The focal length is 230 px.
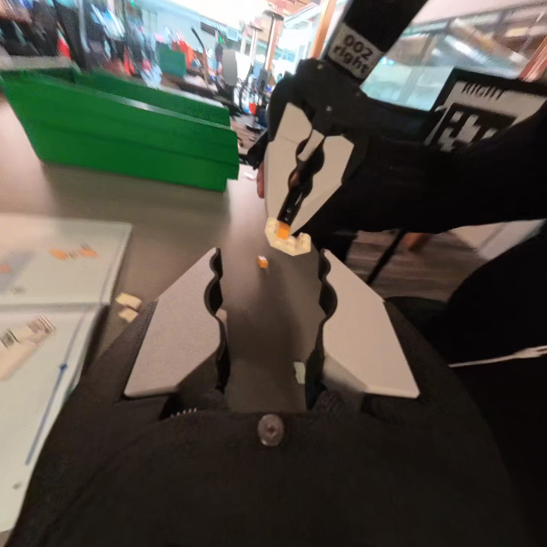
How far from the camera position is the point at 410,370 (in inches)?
2.62

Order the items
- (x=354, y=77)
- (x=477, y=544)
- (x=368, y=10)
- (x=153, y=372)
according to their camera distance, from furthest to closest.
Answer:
1. (x=354, y=77)
2. (x=368, y=10)
3. (x=153, y=372)
4. (x=477, y=544)

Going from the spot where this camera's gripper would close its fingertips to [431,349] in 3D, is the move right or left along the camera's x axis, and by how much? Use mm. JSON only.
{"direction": "right", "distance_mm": 50}

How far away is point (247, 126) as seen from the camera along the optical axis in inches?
196.07

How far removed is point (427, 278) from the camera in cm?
209.0

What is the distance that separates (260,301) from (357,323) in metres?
0.159

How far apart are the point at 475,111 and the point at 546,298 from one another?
692 millimetres

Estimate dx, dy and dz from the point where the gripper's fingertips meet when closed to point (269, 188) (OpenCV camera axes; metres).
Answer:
(-0.003, -0.046, 0.012)

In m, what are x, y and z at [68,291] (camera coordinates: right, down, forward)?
(-0.165, 0.014, 0.185)

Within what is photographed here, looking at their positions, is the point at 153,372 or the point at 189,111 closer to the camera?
the point at 153,372

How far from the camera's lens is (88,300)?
184 millimetres

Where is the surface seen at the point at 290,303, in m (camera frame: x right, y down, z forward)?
(0.018, 0.032, 0.245)

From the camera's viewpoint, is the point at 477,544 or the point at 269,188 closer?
the point at 477,544

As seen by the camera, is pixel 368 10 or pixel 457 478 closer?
pixel 457 478

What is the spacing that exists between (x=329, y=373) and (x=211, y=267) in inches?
2.82

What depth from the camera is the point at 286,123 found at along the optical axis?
17.5cm

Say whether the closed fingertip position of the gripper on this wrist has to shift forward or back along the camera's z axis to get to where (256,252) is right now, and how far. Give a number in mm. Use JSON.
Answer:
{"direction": "forward", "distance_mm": 148}

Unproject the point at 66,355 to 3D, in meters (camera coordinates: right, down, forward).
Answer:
(-0.122, 0.048, 0.135)

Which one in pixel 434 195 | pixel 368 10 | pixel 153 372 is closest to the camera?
pixel 153 372

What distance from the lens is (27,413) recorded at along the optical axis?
0.373ft

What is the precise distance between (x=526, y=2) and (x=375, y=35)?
4.836m

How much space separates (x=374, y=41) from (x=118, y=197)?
326 mm

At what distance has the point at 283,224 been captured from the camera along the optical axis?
160 millimetres

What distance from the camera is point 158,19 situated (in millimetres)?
4242

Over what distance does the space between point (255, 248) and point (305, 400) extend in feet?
0.632

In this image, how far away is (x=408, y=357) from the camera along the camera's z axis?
7.1 centimetres

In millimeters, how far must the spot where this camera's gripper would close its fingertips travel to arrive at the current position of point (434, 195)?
284
